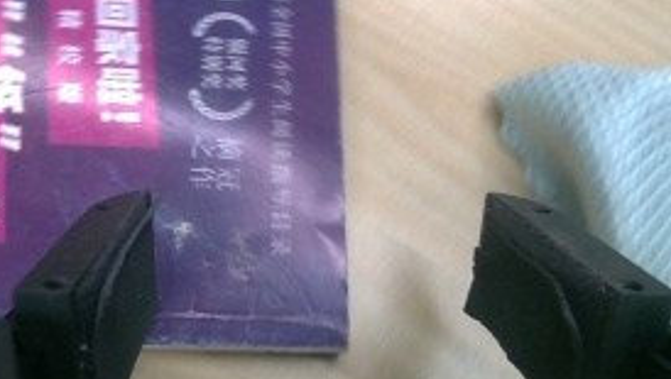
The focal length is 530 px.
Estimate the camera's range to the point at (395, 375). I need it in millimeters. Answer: around 117 mm
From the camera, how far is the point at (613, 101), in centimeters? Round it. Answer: around 13 cm
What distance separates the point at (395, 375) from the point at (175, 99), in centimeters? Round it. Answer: around 8 cm
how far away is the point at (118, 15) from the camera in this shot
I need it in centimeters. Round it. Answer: around 12 cm
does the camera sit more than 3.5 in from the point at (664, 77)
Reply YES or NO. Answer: YES
